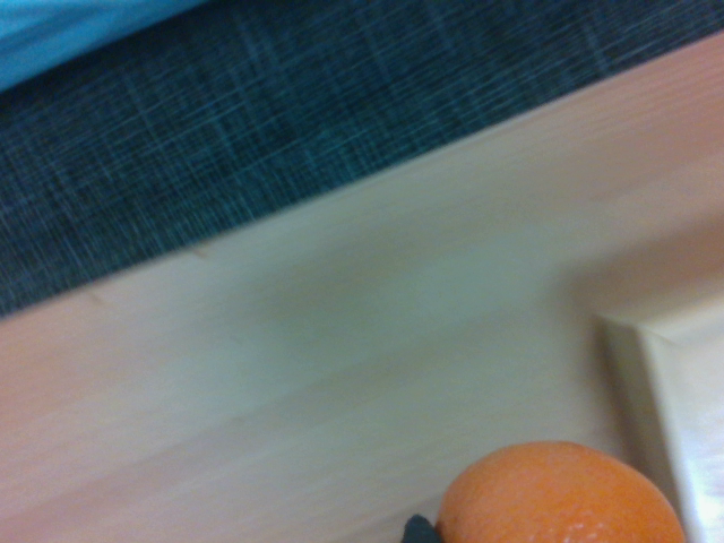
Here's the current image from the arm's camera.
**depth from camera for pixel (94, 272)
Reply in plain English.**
The camera is separated from pixel (94, 272) by 0.690m.

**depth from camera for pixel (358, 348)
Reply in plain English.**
The camera is separated from pixel (358, 348) by 0.231m.

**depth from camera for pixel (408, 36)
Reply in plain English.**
The camera is separated from pixel (408, 36) by 0.670m.

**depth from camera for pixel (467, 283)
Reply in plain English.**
The camera is separated from pixel (467, 283) by 0.231m.

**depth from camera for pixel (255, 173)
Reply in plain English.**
The camera is separated from pixel (255, 173) by 0.689m.

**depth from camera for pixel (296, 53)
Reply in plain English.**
The camera is separated from pixel (296, 53) by 0.670m.

